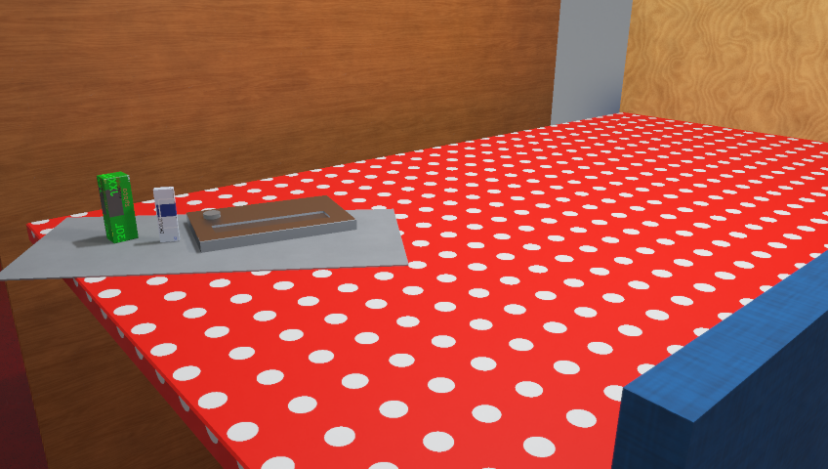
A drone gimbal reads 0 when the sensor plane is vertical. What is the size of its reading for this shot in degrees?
20 degrees.
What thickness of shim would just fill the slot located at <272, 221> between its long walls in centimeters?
3 centimeters.
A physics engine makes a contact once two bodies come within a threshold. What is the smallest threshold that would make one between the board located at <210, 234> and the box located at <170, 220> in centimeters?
2 centimeters.
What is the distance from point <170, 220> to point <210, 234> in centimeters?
6 centimeters.
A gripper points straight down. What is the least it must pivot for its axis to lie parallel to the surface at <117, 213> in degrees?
0 degrees.
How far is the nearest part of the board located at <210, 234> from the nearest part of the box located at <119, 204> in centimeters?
7 centimeters.
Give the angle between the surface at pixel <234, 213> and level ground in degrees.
0 degrees.
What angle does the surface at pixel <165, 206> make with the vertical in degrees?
0 degrees.
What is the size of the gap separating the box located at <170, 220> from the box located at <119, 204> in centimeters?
3 centimeters.
